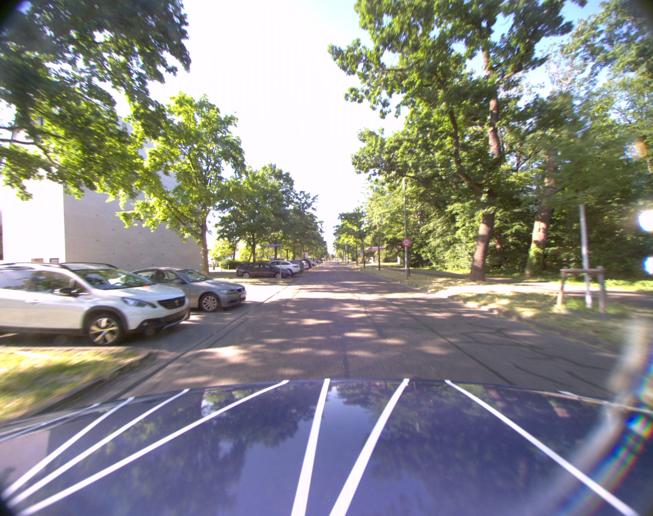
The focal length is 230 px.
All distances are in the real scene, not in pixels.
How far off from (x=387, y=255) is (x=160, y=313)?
67076 mm

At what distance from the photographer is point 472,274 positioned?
1268 centimetres

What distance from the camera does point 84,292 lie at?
4.54 metres

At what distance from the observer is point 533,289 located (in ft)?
34.9

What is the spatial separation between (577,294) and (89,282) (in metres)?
15.1

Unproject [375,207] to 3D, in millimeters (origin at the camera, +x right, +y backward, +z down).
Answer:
(6207, -29303, -6221)

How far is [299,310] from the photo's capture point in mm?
7963

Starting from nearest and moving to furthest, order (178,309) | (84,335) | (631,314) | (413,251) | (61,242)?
(84,335), (178,309), (631,314), (61,242), (413,251)

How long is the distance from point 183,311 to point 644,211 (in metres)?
21.0

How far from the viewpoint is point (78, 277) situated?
191 inches

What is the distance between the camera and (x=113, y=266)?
22344 mm

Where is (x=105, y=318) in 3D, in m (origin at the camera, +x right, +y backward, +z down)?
(-3.99, -4.25, 1.10)

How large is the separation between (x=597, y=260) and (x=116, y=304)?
784 inches

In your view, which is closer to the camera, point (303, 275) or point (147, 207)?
point (147, 207)

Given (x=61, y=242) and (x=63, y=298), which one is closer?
(x=63, y=298)

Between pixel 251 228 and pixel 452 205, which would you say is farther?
pixel 251 228

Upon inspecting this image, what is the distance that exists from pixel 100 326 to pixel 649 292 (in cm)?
1634

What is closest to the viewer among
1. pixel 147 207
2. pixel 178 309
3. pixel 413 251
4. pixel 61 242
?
pixel 178 309

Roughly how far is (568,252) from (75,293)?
21.0 meters

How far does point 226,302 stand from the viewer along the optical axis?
23.6 ft

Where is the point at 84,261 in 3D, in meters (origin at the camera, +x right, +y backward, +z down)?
(-20.58, -20.13, 0.30)

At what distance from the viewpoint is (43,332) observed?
4282 mm

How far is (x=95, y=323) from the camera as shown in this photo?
176 inches
